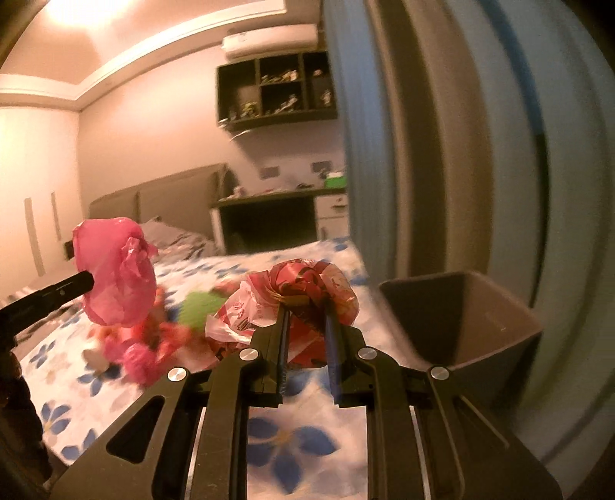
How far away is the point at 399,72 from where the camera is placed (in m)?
0.407

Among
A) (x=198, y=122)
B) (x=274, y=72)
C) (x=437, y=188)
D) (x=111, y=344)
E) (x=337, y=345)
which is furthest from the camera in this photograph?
(x=198, y=122)

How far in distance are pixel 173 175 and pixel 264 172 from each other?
0.881 m

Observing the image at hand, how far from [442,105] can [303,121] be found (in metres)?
1.712

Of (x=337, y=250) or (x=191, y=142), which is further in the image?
(x=191, y=142)

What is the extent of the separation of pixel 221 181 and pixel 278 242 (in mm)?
714

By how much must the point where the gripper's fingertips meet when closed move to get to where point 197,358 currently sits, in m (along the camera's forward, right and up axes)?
(0.125, -0.138, -0.097)

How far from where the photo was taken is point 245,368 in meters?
0.073

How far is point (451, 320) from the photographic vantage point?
0.420 m

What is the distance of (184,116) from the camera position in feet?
5.838

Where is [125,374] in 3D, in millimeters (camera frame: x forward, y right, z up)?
(251, -283, -191)

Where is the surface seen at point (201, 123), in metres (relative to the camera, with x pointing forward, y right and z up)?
(1.818, -0.978, 1.195)

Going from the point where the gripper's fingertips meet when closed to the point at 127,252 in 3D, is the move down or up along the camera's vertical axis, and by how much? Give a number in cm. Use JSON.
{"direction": "up", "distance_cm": 3.6}

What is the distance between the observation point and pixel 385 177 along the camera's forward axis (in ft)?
2.310

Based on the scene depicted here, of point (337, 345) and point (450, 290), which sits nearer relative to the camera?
point (337, 345)

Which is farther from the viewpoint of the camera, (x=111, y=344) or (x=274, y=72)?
(x=274, y=72)

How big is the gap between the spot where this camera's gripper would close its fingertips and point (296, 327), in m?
0.012

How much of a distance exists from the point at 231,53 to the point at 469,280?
236.7 centimetres

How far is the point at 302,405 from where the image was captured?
22.6 cm

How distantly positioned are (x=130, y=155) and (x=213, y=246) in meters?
1.552

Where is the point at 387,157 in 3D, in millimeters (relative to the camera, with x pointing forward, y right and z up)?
(652, 245, 286)

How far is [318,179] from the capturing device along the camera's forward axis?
2.039 metres

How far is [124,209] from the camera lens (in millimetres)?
1811

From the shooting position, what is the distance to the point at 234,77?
1624 mm

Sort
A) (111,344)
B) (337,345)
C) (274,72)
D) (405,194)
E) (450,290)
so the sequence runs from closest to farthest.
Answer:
(337,345) → (111,344) → (450,290) → (405,194) → (274,72)

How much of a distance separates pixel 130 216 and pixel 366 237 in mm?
2134

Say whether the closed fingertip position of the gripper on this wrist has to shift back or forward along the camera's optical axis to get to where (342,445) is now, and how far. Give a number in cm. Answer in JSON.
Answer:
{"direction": "forward", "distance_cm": 3.9}
